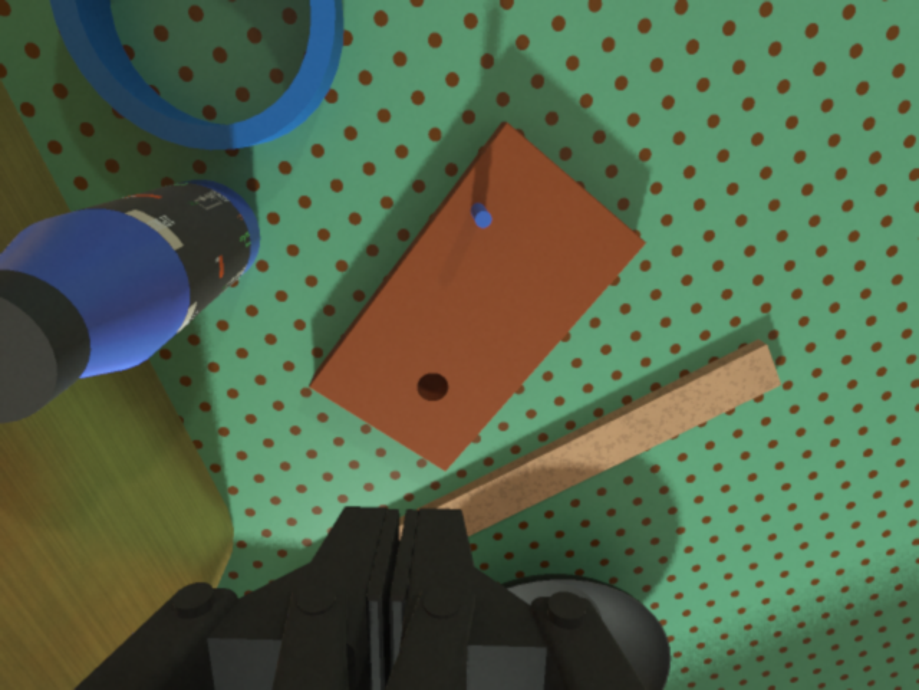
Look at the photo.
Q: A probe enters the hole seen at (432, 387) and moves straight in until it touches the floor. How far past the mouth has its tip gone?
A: About 1.2 centimeters.
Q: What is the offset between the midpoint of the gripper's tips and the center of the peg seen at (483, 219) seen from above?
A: About 4.4 centimeters.
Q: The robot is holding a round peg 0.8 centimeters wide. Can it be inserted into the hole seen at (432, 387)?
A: Yes.
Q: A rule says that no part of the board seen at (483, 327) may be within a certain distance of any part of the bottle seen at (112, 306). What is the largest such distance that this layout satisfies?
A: About 4.9 centimeters.
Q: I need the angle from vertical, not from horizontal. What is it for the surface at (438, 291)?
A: About 90 degrees.
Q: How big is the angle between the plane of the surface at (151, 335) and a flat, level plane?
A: About 72 degrees.
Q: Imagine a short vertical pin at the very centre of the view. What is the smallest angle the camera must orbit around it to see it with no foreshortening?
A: About 68 degrees.
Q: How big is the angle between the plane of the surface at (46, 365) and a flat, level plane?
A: About 0 degrees.
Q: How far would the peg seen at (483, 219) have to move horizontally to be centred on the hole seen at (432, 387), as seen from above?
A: About 8.0 centimeters.
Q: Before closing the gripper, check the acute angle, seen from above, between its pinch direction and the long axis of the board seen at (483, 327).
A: About 53 degrees.
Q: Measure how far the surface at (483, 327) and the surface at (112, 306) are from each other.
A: About 14.5 centimeters.
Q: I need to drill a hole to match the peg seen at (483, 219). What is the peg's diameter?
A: About 0.6 centimeters.
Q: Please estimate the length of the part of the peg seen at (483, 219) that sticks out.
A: About 2.2 centimeters.
